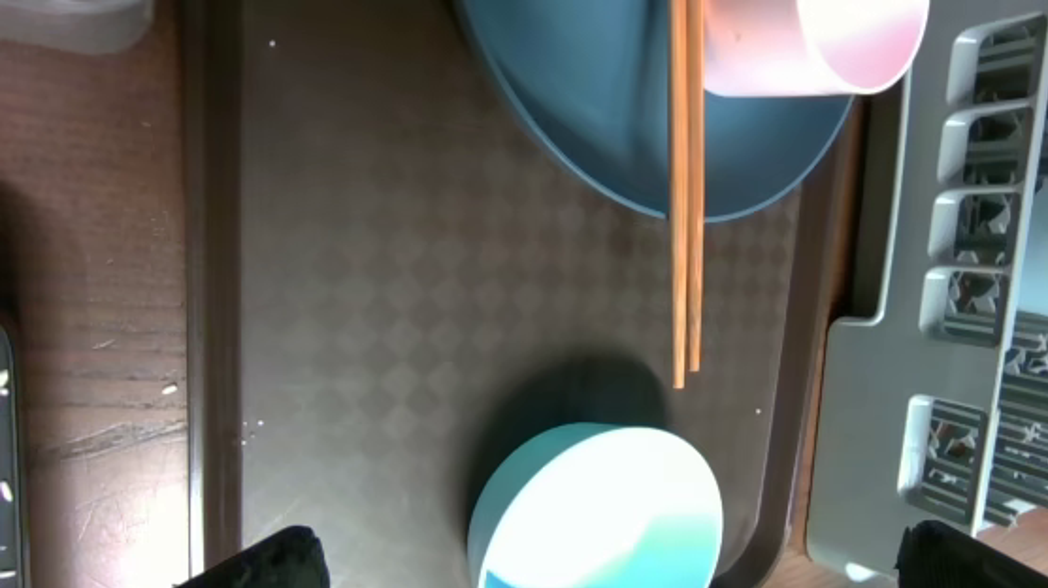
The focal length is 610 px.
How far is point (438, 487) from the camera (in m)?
0.260
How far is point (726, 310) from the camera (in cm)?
32.9
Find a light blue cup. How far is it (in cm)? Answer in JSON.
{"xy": [596, 511], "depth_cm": 30.3}
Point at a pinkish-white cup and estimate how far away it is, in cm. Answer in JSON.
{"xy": [794, 48], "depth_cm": 21.8}
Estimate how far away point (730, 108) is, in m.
0.296
